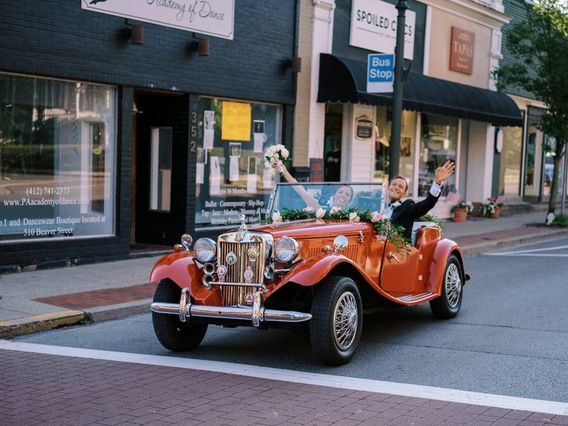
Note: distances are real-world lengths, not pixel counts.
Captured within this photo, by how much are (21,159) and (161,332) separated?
17.1 ft

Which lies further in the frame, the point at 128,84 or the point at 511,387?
the point at 128,84

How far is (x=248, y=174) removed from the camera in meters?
14.3

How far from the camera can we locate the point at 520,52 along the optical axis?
762 inches

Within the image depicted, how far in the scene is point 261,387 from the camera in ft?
18.7

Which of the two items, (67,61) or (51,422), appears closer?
(51,422)

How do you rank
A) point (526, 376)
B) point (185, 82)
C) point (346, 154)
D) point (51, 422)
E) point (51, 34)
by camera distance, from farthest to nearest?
point (346, 154)
point (185, 82)
point (51, 34)
point (526, 376)
point (51, 422)

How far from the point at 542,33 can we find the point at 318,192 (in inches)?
538

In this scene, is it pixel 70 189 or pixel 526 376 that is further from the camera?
pixel 70 189

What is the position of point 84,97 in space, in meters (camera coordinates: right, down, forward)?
(-3.11, -1.80, 11.56)

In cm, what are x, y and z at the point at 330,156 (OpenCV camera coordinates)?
(107, -129, 1682)

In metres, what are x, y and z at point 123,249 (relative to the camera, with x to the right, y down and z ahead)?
(-2.62, 0.60, 12.07)

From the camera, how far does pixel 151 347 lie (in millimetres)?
7066

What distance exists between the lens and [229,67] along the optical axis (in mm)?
13502

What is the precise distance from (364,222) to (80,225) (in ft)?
19.1

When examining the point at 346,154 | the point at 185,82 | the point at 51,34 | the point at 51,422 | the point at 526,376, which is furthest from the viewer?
the point at 346,154

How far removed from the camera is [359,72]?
1517cm

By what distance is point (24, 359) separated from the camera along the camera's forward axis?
21.7 feet

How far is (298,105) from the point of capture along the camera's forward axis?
15.2 m

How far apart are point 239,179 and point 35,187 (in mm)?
4279

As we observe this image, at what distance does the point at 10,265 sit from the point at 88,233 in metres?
1.58

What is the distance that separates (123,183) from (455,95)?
9.47 m

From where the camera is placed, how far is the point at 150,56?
1212 centimetres
